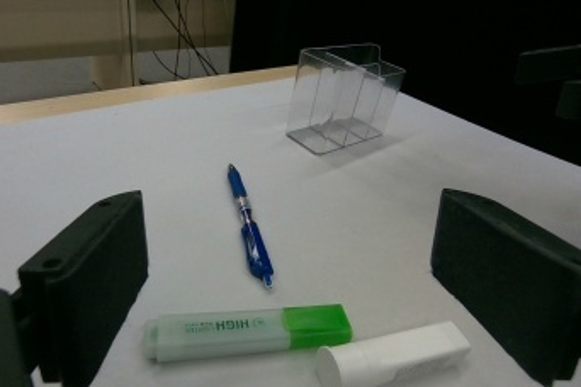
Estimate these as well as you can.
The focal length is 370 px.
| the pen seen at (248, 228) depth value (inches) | 11.4 |
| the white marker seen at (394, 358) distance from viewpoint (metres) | 0.198 |
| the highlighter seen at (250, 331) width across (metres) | 0.023 |
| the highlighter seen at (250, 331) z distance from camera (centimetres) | 20.9 |
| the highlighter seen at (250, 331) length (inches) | 4.7 |
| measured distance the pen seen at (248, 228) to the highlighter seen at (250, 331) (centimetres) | 9.4 |
